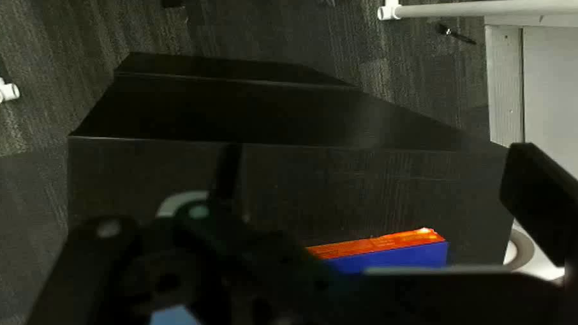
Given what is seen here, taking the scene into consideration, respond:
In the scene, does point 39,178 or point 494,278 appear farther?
point 39,178

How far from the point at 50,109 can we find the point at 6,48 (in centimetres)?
17.5

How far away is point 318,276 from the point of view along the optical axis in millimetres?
85

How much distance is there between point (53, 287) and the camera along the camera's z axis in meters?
0.089

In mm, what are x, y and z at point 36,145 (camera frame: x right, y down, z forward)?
(-659, -46, 1237)

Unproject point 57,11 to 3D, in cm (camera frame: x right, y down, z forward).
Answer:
(-57.6, -37.6, 116.9)

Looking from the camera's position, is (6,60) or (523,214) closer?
(523,214)

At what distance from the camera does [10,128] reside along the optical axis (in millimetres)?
1213

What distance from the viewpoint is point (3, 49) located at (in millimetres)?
1164

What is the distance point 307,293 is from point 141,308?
0.048 m

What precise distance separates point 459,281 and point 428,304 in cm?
1.2

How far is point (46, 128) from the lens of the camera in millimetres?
1232

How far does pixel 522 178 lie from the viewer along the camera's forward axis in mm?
148

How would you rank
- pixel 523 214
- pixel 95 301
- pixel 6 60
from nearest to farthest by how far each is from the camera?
1. pixel 95 301
2. pixel 523 214
3. pixel 6 60

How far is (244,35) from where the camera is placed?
1290 mm

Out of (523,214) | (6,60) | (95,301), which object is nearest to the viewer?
(95,301)

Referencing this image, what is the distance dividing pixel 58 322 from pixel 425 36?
4.793ft

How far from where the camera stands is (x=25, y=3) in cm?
114.9

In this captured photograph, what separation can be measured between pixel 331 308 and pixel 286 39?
129.9cm

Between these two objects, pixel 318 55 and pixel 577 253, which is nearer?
pixel 577 253

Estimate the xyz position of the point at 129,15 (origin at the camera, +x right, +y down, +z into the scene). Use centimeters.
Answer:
(-41.3, -38.1, 121.0)

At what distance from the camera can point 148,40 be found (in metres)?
1.235
